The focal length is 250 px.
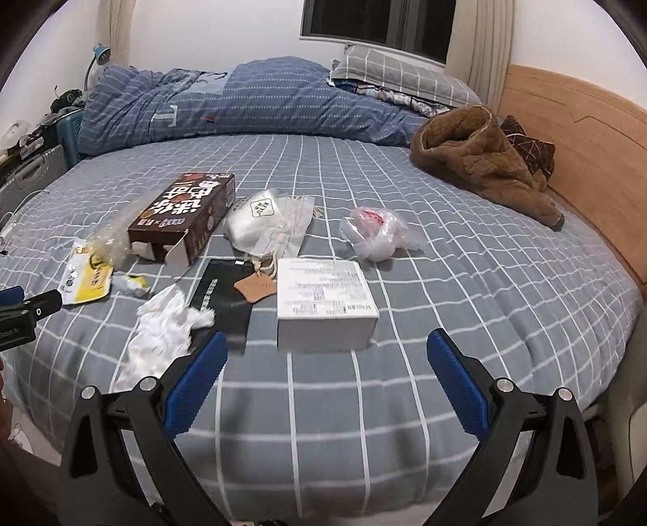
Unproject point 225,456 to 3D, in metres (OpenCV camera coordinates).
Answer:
(-0.066, 0.121, 0.111)

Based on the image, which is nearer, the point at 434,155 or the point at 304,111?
the point at 434,155

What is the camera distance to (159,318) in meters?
0.151

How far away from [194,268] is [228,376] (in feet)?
0.447

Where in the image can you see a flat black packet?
(227,300)

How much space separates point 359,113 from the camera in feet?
2.458

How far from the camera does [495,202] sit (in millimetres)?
500

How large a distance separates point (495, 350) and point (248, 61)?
134.7 centimetres

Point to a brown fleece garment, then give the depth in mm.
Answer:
(481, 162), 490 mm

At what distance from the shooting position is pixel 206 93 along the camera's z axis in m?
0.649

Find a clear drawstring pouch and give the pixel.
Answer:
(267, 223)

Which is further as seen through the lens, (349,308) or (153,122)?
(153,122)

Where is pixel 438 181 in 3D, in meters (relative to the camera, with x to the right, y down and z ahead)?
(0.269, -0.203, 0.554)

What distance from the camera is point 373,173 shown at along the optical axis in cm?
53.6

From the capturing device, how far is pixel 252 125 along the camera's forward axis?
29.19 inches

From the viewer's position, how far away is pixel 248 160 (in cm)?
54.9

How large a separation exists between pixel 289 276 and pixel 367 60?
0.960m

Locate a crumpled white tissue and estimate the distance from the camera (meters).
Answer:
[162,328], 0.145 meters

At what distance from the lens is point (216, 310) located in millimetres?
197

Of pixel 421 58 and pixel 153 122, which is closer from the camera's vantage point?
pixel 153 122

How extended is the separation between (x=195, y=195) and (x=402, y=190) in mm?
370

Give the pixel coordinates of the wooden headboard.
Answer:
[586, 134]
